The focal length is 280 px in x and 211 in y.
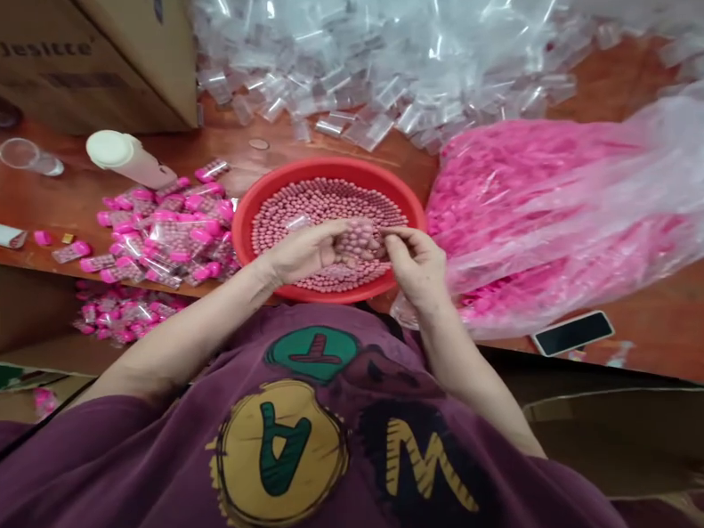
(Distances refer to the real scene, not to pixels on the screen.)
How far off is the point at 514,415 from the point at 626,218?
1.206ft

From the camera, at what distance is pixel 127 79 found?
360 millimetres

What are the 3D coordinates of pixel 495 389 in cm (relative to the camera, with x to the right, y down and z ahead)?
(15.0, 18.1, 32.5)

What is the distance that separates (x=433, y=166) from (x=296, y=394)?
638 millimetres

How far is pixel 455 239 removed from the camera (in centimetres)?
56.0

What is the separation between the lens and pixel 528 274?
0.573 metres

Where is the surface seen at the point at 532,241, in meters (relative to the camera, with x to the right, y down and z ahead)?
(0.263, -0.042, 0.486)

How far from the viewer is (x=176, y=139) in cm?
51.5

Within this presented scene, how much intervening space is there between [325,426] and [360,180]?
0.493m

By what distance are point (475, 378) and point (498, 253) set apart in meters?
0.273

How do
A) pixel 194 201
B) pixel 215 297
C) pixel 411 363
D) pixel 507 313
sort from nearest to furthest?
pixel 215 297 < pixel 411 363 < pixel 194 201 < pixel 507 313

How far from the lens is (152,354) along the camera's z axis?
244 mm

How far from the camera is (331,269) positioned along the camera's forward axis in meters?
0.559

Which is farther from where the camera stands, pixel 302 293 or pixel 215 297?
pixel 302 293

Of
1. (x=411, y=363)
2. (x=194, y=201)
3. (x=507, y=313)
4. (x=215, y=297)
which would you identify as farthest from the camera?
(x=507, y=313)

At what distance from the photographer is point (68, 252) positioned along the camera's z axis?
0.479 metres

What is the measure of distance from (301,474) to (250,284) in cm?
22.2

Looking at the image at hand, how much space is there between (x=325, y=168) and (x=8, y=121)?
0.621m

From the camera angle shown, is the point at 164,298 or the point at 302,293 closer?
the point at 302,293

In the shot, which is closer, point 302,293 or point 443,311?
point 443,311

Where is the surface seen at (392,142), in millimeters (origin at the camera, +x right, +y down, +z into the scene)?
(74, -325, 622)

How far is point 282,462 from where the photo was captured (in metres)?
0.138

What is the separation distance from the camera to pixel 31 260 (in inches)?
18.56
